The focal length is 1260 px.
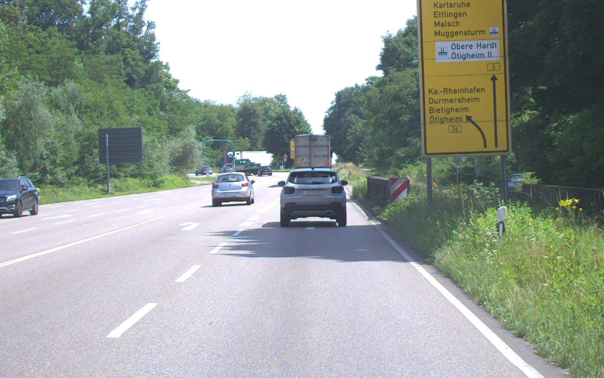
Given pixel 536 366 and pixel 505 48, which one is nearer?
pixel 536 366

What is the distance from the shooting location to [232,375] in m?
9.47

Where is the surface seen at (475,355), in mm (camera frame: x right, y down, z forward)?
(1461, 1395, 10581)

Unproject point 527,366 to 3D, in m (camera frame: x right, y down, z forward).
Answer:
(1.81, 1.41, 10.06)

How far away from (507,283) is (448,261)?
178 inches

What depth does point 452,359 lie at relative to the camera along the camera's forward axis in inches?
411

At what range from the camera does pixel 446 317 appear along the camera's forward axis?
1319 centimetres

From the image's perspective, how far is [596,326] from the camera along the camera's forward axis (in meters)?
10.6

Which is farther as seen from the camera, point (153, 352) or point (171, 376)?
point (153, 352)

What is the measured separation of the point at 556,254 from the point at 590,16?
1276cm

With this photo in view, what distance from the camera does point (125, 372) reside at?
31.6 ft

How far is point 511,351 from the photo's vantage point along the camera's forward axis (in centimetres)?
1088

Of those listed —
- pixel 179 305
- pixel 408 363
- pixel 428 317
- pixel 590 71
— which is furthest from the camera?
pixel 590 71

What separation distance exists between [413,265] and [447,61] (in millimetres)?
10711

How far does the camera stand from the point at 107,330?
12.1 metres

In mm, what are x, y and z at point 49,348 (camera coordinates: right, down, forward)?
(-2161, 1351, 10781)

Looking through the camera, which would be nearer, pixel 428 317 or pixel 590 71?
pixel 428 317

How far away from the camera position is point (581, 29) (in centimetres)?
2671

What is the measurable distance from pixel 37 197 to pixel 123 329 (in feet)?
148

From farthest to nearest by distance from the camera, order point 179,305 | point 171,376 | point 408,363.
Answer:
point 179,305 > point 408,363 > point 171,376

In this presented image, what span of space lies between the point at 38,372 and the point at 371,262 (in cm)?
1170

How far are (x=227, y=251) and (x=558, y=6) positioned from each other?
10.7 m

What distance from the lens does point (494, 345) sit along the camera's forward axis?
11192 millimetres
